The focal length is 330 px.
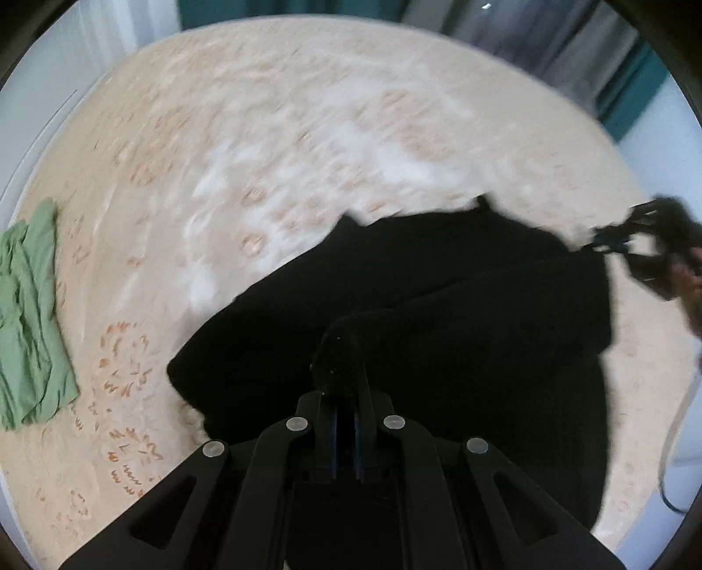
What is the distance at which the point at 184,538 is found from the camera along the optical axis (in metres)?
0.041

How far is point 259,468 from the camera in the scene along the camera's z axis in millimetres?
62

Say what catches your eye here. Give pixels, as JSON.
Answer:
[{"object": "crumpled green garment", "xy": [31, 320]}, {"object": "cable", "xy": [671, 439]}, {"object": "black garment", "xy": [439, 316]}]

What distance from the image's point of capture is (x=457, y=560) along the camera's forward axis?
3.8 centimetres

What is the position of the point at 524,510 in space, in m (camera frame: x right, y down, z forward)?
(0.037, 0.044, 0.051)

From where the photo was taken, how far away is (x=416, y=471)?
0.061 metres

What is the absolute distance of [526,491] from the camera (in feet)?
0.176

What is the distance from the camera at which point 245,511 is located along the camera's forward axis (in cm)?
4.9

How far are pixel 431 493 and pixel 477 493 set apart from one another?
1.1cm

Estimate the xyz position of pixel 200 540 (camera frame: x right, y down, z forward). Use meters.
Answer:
(-0.028, 0.044, 0.043)

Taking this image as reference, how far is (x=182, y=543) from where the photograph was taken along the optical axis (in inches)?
1.55

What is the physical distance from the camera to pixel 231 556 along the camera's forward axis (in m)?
0.039
